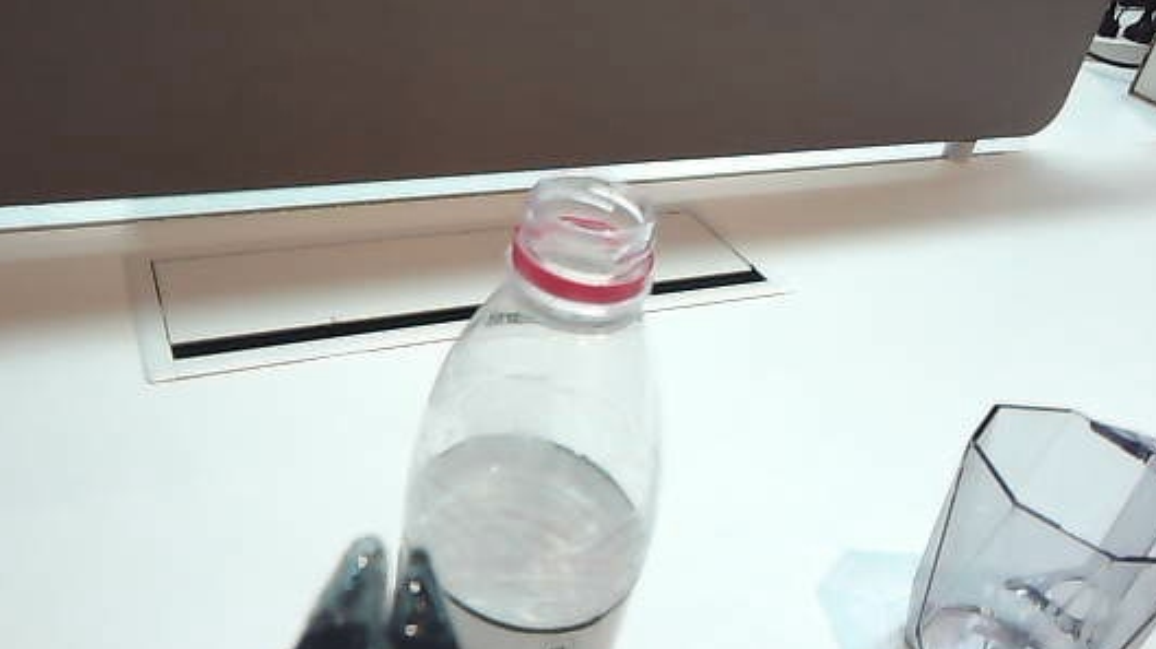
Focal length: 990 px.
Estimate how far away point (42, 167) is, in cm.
56.1
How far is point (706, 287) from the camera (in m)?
0.63
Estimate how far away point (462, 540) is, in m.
0.23
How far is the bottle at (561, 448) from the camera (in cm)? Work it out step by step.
Physical span ≈ 5.7 cm
Edge pixels: (423, 428), (656, 462)
Span in the image = √((656 - 423)² + (462 - 428)²) = 235 px
Distance from the camera = focal length · physical span / span in the image = 990 · 5.7 / 235 = 24.0 cm
